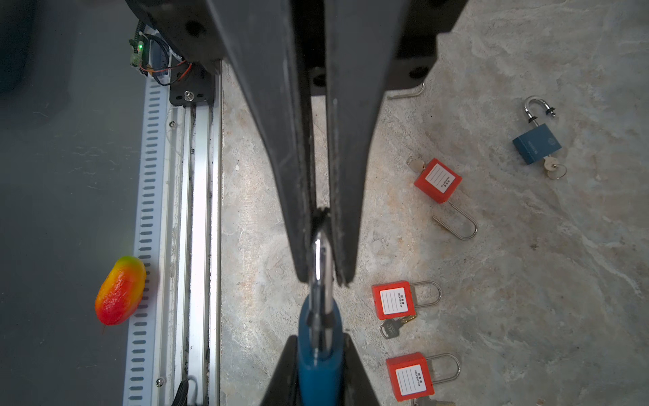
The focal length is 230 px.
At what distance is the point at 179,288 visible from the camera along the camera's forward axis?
331 millimetres

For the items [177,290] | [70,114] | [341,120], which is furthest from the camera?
[70,114]

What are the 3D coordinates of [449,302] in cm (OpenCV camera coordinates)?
(18.1, 10.4, 30.3)

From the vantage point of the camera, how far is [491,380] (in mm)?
285

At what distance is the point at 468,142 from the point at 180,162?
43.8 cm

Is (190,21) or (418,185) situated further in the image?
(418,185)

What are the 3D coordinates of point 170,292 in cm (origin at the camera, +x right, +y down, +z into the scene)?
(-20.4, 9.9, 32.8)

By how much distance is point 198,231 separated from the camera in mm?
342

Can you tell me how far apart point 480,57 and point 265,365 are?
1.741 feet

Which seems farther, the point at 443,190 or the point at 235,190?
the point at 235,190

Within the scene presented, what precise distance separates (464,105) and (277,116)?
40.0cm

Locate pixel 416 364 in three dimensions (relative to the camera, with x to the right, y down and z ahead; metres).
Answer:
(0.127, 0.165, 0.277)

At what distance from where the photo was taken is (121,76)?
0.392 metres

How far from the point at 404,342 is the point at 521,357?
144 millimetres

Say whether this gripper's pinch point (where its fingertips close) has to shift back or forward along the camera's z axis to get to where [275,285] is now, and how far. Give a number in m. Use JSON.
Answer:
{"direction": "forward", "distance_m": 0.229}

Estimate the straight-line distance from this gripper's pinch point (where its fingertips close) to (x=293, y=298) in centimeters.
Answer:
23.2

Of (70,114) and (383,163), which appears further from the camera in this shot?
(70,114)

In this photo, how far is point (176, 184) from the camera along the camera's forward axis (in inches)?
13.89

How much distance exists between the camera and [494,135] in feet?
1.089

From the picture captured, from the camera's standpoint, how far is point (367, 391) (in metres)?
0.060

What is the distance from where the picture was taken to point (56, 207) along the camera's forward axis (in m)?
0.363

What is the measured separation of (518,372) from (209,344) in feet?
1.329

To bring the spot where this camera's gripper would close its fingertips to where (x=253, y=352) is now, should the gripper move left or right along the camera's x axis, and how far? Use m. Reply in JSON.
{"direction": "left", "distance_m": 0.081}

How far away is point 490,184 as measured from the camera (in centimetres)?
32.2

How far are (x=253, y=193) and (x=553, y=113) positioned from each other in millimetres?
446

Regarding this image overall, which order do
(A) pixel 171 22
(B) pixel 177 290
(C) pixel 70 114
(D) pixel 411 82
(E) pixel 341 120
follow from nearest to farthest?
(E) pixel 341 120 → (A) pixel 171 22 → (D) pixel 411 82 → (B) pixel 177 290 → (C) pixel 70 114

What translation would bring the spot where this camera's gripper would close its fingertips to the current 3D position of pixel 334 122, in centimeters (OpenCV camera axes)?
(0.6, -7.0, -4.4)
